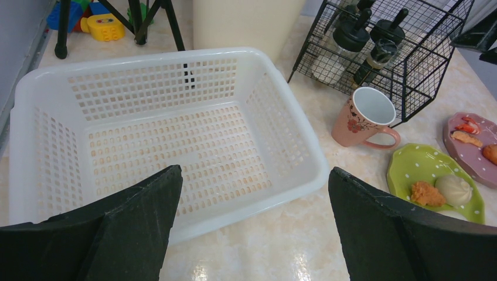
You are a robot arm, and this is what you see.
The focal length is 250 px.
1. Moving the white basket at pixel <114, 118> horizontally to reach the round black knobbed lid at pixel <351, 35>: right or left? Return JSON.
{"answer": "right"}
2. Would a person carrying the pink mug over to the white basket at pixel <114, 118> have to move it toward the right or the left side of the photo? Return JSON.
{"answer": "left"}
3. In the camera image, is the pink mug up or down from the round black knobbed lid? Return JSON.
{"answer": "down"}
